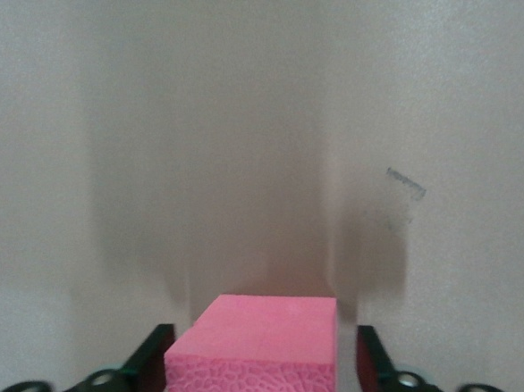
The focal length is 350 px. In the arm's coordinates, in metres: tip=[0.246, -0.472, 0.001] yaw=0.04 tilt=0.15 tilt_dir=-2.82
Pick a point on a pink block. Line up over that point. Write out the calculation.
Pink block: pixel (253, 365)
Where the gripper would land: (265, 349)
Error right in the picture ≈ 0.008 m, ignoring height (the point only appears left of the landing spot because of the viewpoint)
Error up in the picture ≈ 0.023 m, ignoring height (the point only appears below the landing spot because of the viewpoint)
Picture right, in the arm's axes = (cos(yaw), sin(yaw)) = (cos(0.04), sin(0.04)) = (0.999, 0.040)
Picture up, in the arm's axes = (-sin(yaw), cos(yaw)) = (-0.040, 0.999)
Move = error right · picture right + error up · picture up = 0.008 · (0.999, 0.040) + 0.023 · (-0.040, 0.999) = (0.007, 0.023) m
Target = tip + move = (0.246, -0.472) + (0.007, 0.023) = (0.253, -0.449) m
Distance to move = √(0.007² + 0.023²) = 0.024 m
Lined up already (within 0.02 m)? 0.024 ≥ 0.02, so no
